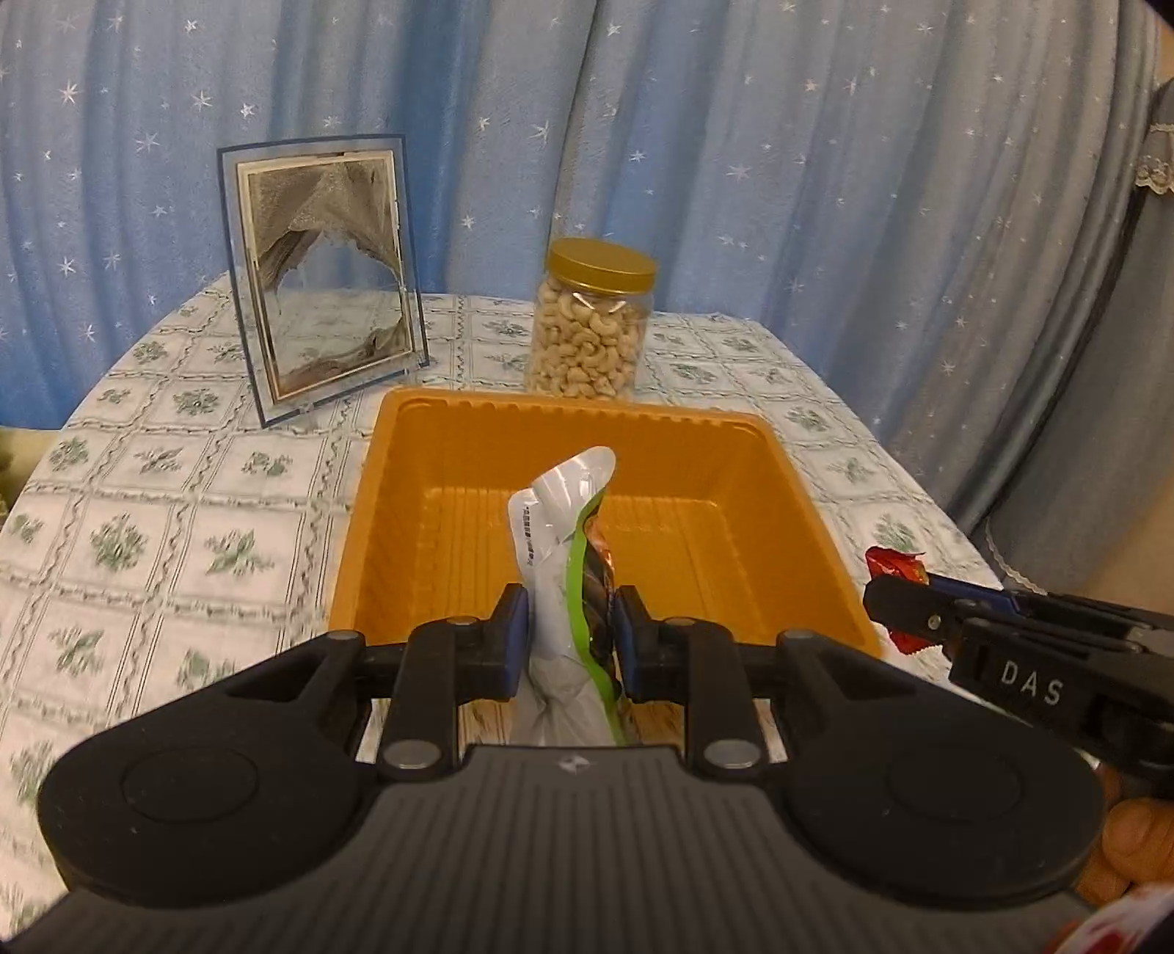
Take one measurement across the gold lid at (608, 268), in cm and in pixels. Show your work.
Physical span ≈ 8.9 cm
Endpoints: (547, 253), (655, 280)
Apparent span = √((655 − 547)² + (280 − 253)²) = 111 px
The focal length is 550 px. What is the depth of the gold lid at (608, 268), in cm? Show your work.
Depth = focal length × physical span ÷ apparent span = 550 × 8.9 ÷ 111 = 44.1 cm
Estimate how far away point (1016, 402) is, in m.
0.986
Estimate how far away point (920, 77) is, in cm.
58.2
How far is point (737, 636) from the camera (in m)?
0.314
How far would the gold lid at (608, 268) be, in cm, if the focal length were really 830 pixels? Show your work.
Depth = focal length × physical span ÷ apparent span = 830 × 8.9 ÷ 111 = 66.5 cm
